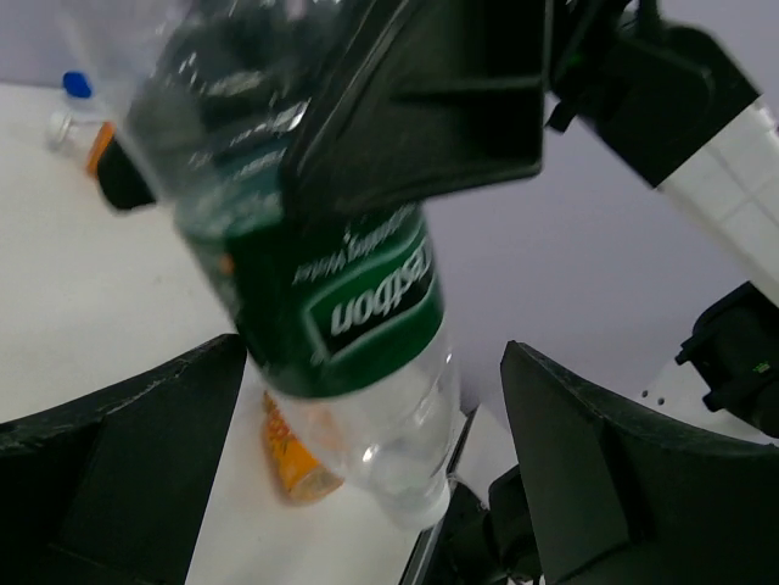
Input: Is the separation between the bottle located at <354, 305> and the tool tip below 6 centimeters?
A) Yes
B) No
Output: A
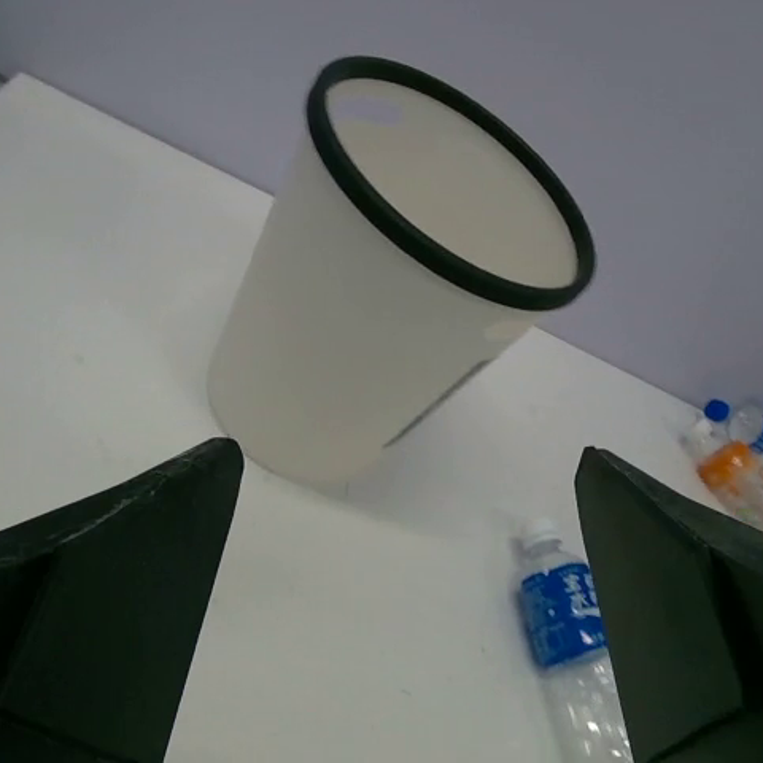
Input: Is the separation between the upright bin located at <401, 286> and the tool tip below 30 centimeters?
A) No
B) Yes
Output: B
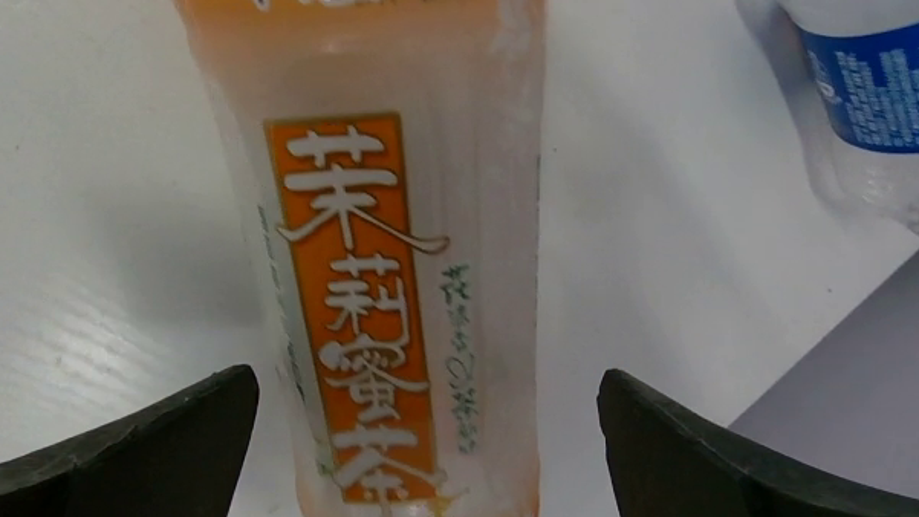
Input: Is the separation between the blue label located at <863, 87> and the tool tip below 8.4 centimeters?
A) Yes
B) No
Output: B
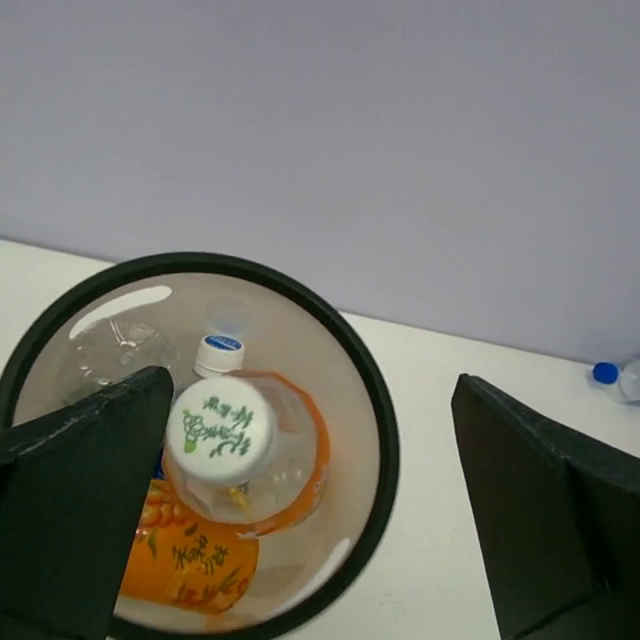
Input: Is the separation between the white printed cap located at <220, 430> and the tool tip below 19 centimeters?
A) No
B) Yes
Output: B
